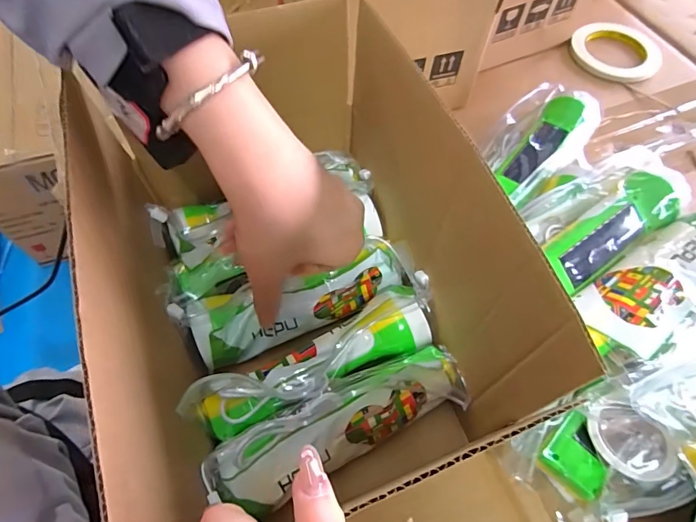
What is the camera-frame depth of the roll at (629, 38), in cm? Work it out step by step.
Edge pixels: (571, 36), (661, 66)
Real span parallel to the image plane ~ 12.5 cm
Apparent span = sqrt((661 - 571)**2 + (66 - 36)**2) = 95 px
Focal length ~ 450 px
Distance from the camera = focal length * real span / apparent span = 450 * 12.5 / 95 = 59.2 cm
